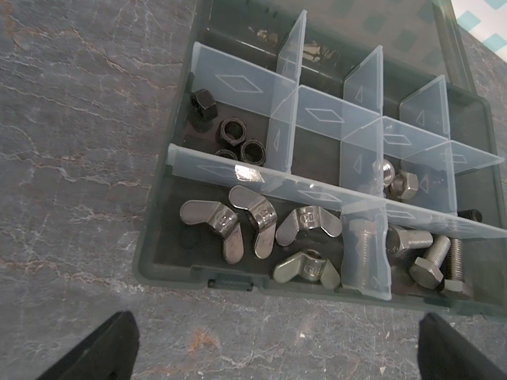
i need the depth for the organizer box at pixel x=143, y=257
[m] 0.149 m
Is the organizer box at pixel x=143, y=257 within 0.043 m of the gripper's line of approach? True or false? False
